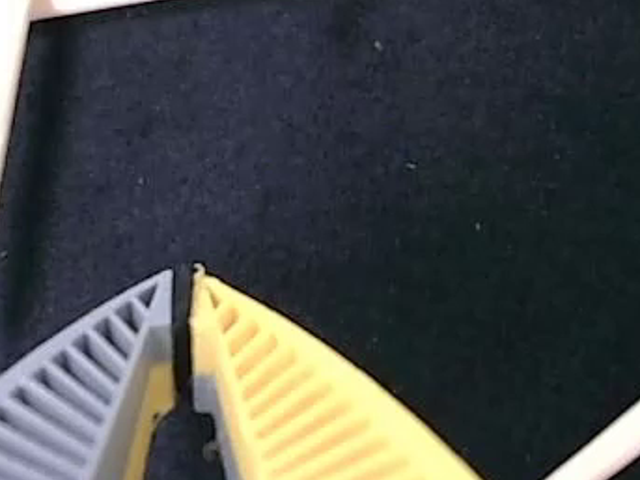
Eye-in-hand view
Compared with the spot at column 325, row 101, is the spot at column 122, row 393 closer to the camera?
Yep.
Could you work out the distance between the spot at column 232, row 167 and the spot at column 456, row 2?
4.4 cm.
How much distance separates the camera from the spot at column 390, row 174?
13.6 cm.
